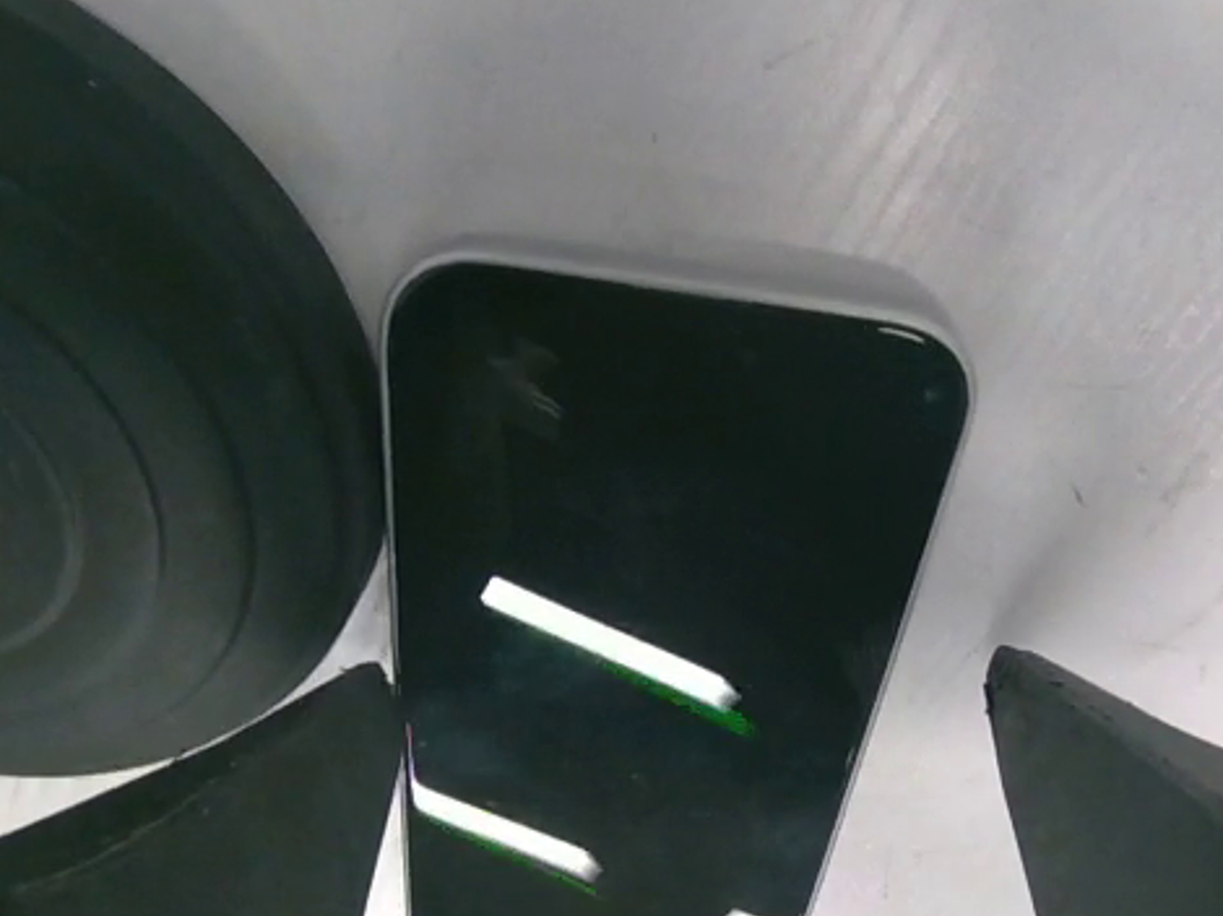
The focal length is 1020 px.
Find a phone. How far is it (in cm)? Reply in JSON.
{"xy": [662, 493], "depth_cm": 13.0}
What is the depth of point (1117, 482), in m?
0.138
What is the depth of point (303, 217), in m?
0.118
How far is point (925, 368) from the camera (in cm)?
12.0
